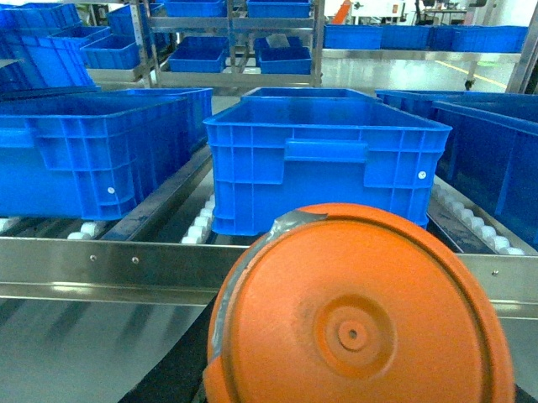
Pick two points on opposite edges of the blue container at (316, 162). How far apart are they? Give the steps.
Physical size ≈ 29.6 cm
Edges: (213, 168), (439, 156)
Size in the image = sqrt((439 - 213)^2 + (168 - 156)^2) = 226 px
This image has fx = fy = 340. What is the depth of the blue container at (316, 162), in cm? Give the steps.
Distance from the camera = focal length * physical size / size in the image = 340 * 29.6 / 226 = 44.5 cm
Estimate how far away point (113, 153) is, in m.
0.494
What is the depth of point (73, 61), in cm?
115.8
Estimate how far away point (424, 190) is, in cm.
45.4
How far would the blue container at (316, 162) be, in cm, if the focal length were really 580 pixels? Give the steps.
Distance from the camera = focal length * physical size / size in the image = 580 * 29.6 / 226 = 76.0 cm
